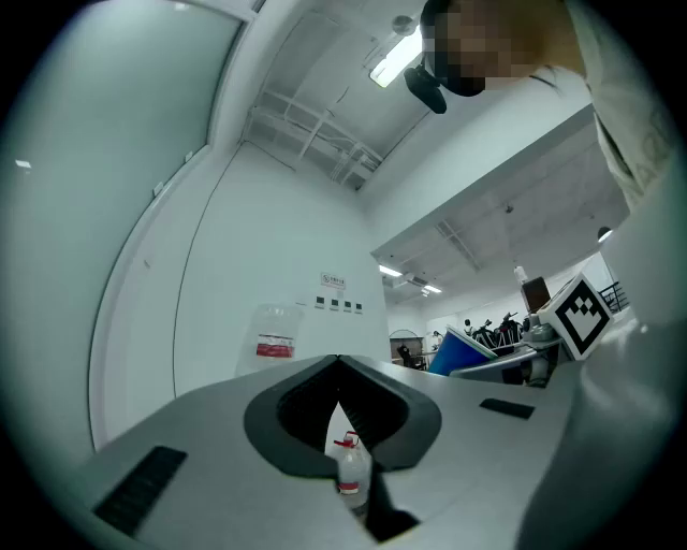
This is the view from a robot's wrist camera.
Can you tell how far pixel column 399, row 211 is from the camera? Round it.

6 feet

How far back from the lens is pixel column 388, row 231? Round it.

6 feet

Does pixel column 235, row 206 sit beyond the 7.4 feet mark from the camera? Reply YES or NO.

NO

